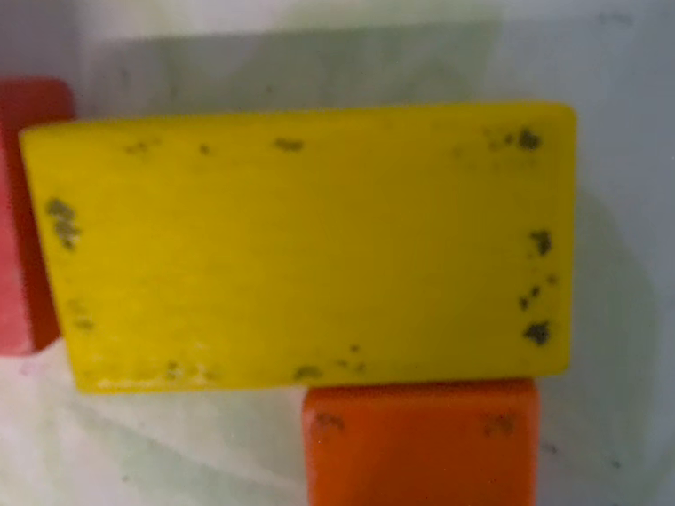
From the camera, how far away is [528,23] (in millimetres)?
72

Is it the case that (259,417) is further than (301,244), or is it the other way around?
(259,417)

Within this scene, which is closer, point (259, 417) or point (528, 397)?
point (528, 397)

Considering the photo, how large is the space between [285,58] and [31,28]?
0.032m

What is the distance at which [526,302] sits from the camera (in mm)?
65

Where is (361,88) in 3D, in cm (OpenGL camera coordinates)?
(0.3, 2.0, -7.6)

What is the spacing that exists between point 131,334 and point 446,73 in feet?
0.158

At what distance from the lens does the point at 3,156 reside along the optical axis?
0.069m

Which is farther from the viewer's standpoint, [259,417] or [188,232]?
[259,417]

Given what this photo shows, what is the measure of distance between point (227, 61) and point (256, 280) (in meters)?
0.027

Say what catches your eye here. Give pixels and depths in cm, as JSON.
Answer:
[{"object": "short yellow block", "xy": [305, 246], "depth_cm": 6.7}, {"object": "orange block", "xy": [421, 486], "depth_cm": 7.2}]

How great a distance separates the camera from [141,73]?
0.260 ft

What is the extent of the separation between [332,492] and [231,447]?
0.078 ft

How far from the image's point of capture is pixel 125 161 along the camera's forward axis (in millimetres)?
67

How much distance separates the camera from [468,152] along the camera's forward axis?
0.062 meters

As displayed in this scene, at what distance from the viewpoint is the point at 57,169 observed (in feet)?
0.224

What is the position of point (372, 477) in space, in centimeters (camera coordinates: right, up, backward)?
(0.5, -2.5, -7.2)

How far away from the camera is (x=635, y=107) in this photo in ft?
0.239
